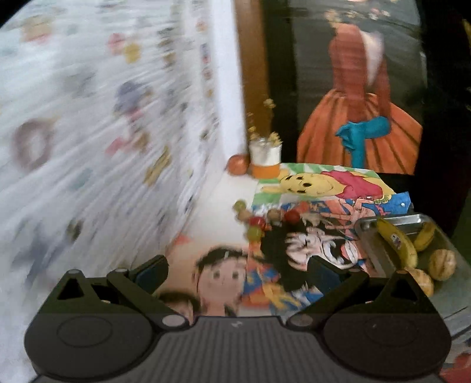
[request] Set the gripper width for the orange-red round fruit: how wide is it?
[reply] 2.5 in.
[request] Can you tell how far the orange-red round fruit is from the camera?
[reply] 24.0 in.
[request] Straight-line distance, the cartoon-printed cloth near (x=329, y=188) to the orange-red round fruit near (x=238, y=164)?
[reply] 10.2 in.
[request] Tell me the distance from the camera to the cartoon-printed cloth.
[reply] 20.3 in.
